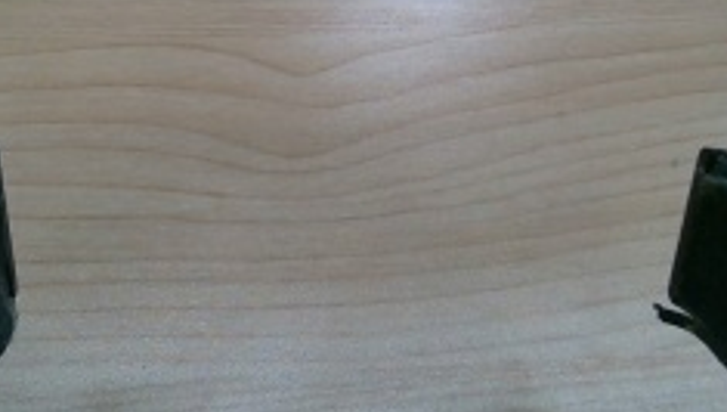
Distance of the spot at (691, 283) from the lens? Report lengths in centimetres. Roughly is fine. Estimated at 9 cm.
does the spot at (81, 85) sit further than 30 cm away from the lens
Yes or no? No
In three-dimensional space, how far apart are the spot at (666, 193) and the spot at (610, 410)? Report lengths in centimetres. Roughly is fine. Roughly 5 cm.
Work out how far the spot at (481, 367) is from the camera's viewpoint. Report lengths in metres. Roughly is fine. 0.12 m, roughly.
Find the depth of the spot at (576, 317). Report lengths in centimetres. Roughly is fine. The spot at (576, 317) sits about 13 cm away.
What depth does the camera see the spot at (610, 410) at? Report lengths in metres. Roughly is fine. It's 0.12 m away.
